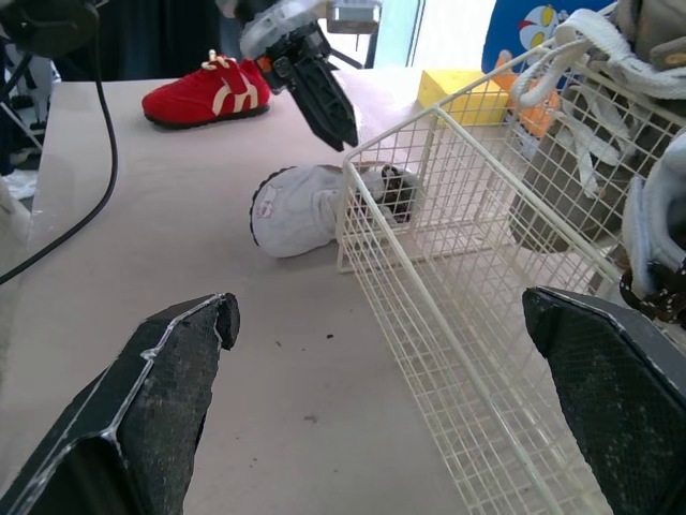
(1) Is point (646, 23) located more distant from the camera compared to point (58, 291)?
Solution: No.
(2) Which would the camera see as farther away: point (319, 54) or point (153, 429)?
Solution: point (319, 54)
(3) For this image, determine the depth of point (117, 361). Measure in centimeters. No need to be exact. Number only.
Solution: 7
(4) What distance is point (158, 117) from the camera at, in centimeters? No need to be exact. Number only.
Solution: 52
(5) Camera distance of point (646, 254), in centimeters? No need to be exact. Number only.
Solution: 15
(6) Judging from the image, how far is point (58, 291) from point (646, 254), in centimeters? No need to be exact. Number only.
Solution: 39
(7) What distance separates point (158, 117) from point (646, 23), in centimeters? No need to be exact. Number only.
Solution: 50
